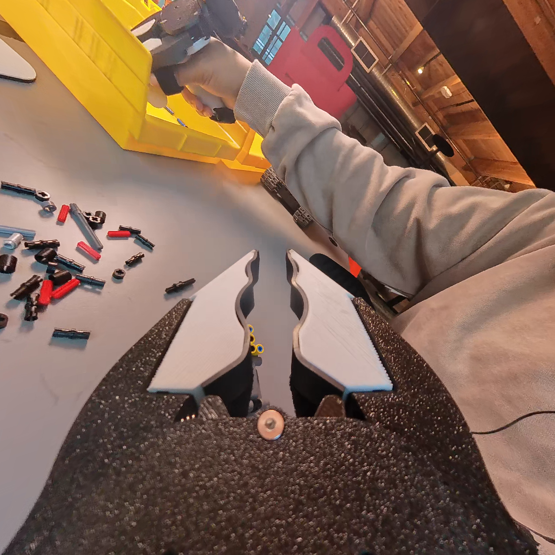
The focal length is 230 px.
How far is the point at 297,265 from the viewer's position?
12.0 cm

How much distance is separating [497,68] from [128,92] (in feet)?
14.457

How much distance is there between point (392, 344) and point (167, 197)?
279 mm

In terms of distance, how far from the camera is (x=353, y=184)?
1.214 ft

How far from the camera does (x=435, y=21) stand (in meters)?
2.768

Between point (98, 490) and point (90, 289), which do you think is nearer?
point (98, 490)

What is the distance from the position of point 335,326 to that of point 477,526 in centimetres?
5.2

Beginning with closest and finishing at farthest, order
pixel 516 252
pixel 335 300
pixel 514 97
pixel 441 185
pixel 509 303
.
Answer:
pixel 335 300 < pixel 509 303 < pixel 516 252 < pixel 441 185 < pixel 514 97

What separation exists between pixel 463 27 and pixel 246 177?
13.504 ft

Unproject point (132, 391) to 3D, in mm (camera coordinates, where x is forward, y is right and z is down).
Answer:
(62, -39, 31)

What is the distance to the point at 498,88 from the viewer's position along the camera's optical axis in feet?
9.412

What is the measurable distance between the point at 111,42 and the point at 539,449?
499 millimetres

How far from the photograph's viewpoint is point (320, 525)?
39 mm

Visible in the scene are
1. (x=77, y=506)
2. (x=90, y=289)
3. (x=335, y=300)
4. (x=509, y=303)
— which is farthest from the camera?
(x=509, y=303)

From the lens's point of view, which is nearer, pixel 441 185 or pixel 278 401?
pixel 278 401

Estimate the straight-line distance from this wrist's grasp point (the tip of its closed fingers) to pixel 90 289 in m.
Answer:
0.126

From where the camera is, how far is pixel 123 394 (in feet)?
0.202

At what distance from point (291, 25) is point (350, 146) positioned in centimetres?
573.2

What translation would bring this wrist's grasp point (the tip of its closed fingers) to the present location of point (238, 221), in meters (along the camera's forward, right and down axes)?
(0.200, -0.059, -0.070)

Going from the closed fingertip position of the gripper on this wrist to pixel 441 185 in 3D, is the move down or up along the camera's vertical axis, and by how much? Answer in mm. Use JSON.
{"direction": "up", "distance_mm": 137}

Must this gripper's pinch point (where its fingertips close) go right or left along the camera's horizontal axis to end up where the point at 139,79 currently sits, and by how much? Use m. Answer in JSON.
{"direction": "left", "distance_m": 0.131}

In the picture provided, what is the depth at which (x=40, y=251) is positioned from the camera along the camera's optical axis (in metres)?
0.148

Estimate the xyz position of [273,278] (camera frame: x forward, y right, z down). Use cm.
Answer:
(32.1, -0.5, 0.2)

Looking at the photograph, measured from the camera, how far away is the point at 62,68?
0.838ft

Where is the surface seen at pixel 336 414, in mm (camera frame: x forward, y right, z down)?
(57, 15, 34)

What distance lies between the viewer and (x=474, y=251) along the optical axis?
33.5 centimetres

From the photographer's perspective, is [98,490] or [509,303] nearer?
[98,490]
